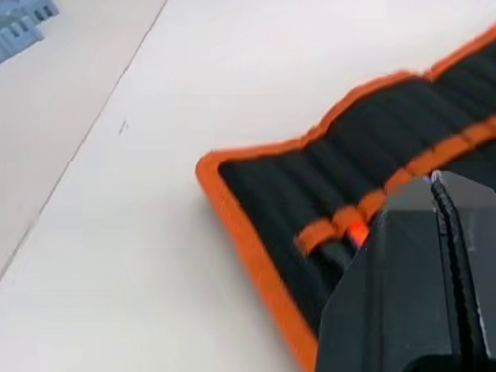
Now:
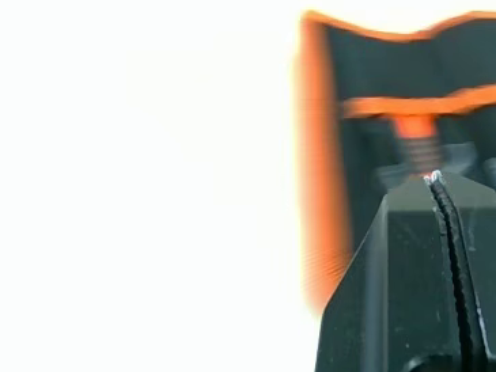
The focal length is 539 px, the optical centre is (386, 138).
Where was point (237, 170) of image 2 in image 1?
[204, 369]
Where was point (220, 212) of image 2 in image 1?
out of view
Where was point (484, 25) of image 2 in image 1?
[374, 96]
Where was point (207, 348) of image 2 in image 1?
out of view
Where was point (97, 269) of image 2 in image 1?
out of view
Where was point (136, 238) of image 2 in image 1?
out of view
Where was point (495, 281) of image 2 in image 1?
on the gripper
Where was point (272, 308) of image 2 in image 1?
out of view
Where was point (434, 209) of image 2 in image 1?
on the gripper
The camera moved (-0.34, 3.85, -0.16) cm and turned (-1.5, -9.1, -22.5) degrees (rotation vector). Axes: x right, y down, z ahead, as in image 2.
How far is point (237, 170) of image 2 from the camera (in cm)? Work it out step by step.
In image 1: (204, 369)
Lens distortion: small
Corrected for the turn = (204, 369) rotated by (1.5, 9.1, 22.5) degrees = (228, 276)
Disparity in y = 276 − 170 = 106 px
Pixels from centre = 276 − 138 = 138 px
Depth = (focal length × move down − pixels from centre × move ahead) ÷ disparity = (539 × 3.85 − 138 × (-0.16)) ÷ 106 = (2075.15 − (-22.08)) ÷ 106 = 2097.23 ÷ 106 = 19.8 cm
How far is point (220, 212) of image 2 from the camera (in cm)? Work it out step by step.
In image 1: out of view, so can't triangulate
Estimated depth ≈ 18.0 cm
